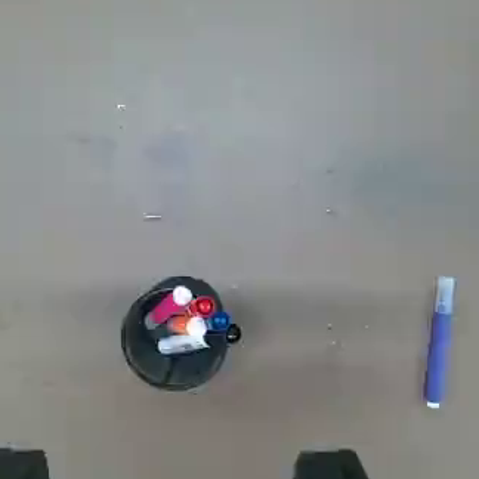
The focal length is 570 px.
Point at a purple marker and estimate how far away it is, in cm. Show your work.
Pixel: (439, 339)
Opposite edges: (433, 408), (446, 277)
Size in pixels = √((446 - 433)² + (408 - 277)²) = 132 px
Physical size ≈ 13.4 cm
Distance = focal length × physical size / size in pixels = 570 × 13.4 / 132 = 57.9 cm
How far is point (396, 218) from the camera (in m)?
0.557
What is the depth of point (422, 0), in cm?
52.9
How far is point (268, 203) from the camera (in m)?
0.557
